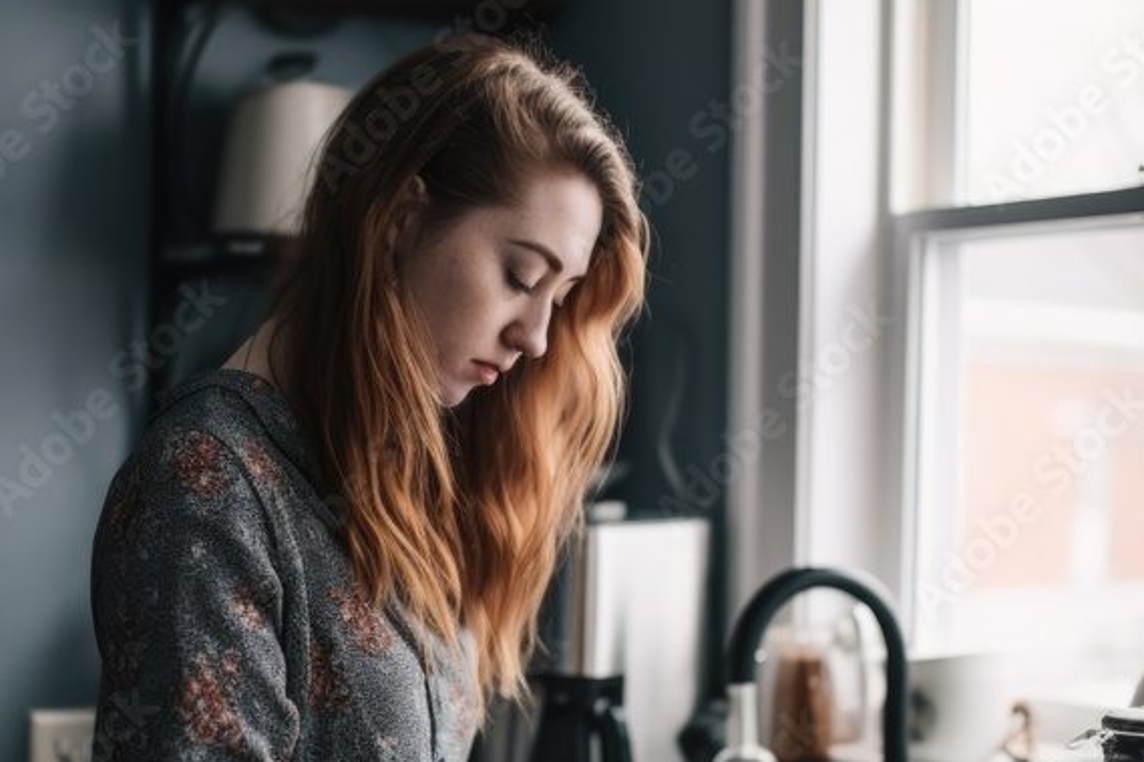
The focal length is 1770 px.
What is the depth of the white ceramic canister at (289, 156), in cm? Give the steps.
Edge pixels: (311, 54), (237, 238)
True span ≈ 25.6 cm
Apparent span = √((311 - 237)² + (238 - 54)²) = 198 px
Depth = focal length × true span / apparent span = 1770 × 25.6 / 198 = 228.8 cm
